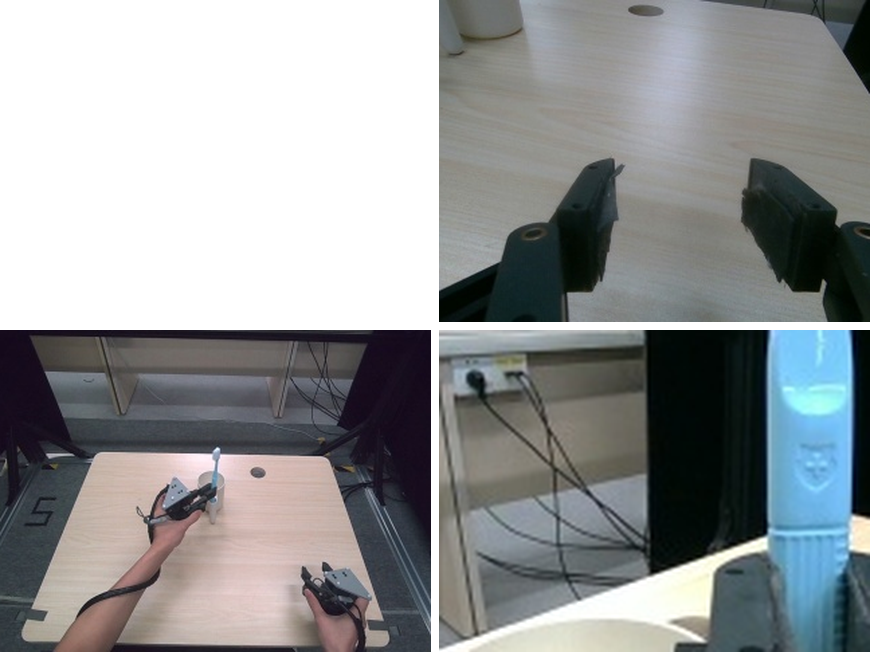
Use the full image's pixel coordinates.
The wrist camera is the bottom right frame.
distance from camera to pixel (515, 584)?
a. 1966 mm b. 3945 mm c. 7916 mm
a. 1966 mm
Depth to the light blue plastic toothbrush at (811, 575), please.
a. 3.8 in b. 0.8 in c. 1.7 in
a. 3.8 in
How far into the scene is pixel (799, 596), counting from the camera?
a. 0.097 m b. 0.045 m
a. 0.097 m
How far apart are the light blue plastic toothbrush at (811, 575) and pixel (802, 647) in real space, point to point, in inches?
0.5 in.
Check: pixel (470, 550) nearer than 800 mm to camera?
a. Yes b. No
b. No
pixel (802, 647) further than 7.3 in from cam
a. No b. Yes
a. No
